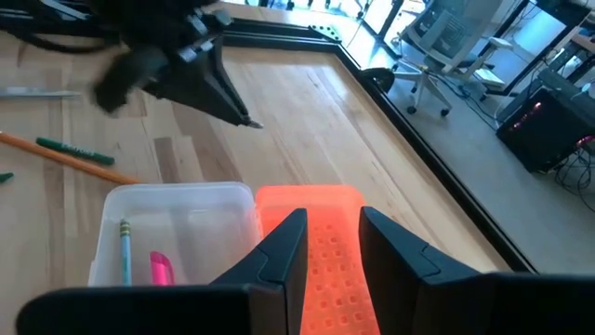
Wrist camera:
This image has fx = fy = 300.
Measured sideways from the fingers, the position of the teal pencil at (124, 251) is 0.170 m left.
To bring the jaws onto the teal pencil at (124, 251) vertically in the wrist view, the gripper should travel 0.107 m down.
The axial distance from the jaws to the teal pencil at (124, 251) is 0.126 m.
